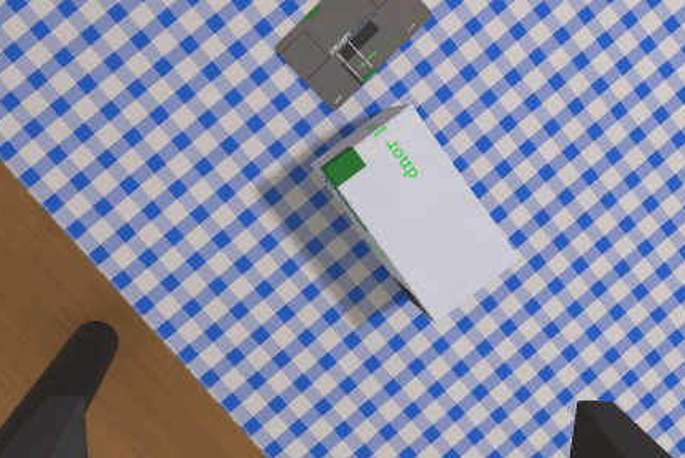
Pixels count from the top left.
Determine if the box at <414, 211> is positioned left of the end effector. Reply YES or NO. NO
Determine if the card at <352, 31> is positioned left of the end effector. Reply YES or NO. NO
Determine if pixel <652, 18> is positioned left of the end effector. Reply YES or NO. NO
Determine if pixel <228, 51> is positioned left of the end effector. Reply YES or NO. YES
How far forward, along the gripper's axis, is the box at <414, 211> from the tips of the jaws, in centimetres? 22.4
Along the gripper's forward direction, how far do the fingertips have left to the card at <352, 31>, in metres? 0.292
